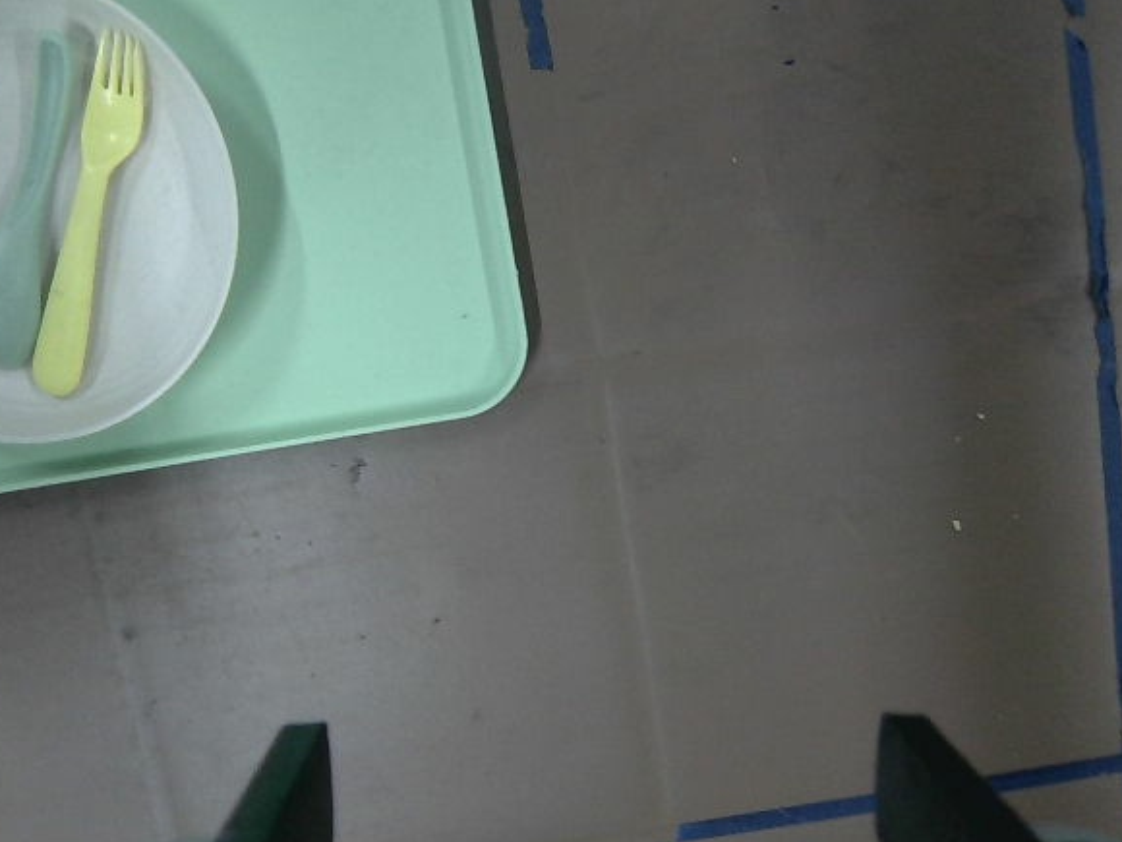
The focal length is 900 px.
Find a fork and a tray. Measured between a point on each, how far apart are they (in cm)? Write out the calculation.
Fork: pixel (113, 120), depth ≈ 39.4 cm
Tray: pixel (376, 310), depth ≈ 41.4 cm
Offset across the image ≈ 13.8 cm
Depth offset = 41.4 - 39.4 = 2.0 cm
Total distance = sqrt(offset across the image^2 + depth offset^2) = sqrt(13.8^2 + 2.0^2) = 13.9 cm
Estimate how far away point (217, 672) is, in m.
0.442
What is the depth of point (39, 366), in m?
0.410
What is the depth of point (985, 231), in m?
0.412
